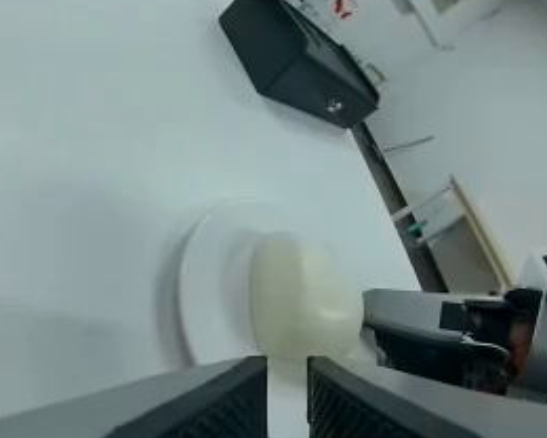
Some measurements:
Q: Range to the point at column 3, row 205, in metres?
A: 0.105 m
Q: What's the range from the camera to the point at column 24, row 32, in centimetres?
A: 14.7 cm
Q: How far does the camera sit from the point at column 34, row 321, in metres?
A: 0.095 m
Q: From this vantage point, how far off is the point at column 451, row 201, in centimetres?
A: 292.5 cm
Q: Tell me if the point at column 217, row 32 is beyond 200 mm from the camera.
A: yes
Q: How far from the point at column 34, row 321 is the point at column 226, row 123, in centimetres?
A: 20.5 cm
